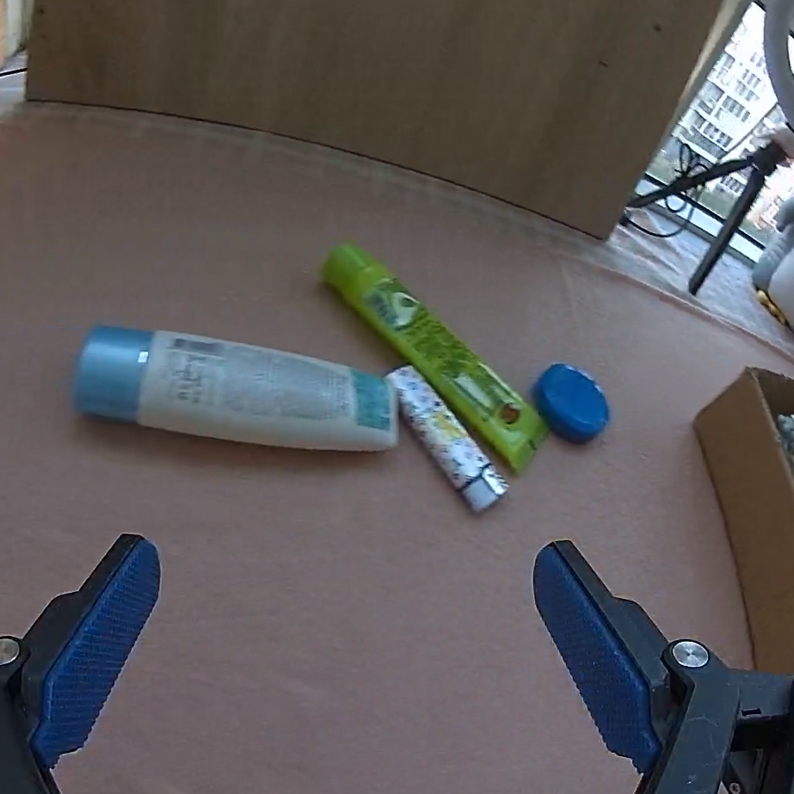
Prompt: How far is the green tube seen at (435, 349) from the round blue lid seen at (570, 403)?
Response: roughly 0.086 metres

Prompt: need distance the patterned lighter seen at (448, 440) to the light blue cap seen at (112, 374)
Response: approx 0.154 metres

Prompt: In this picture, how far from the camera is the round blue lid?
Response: About 0.283 metres.

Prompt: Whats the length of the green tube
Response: Roughly 0.155 metres at its longest.

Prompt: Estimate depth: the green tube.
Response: Its depth is about 0.277 metres.

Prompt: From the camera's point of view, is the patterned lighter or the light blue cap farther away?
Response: That's the patterned lighter.

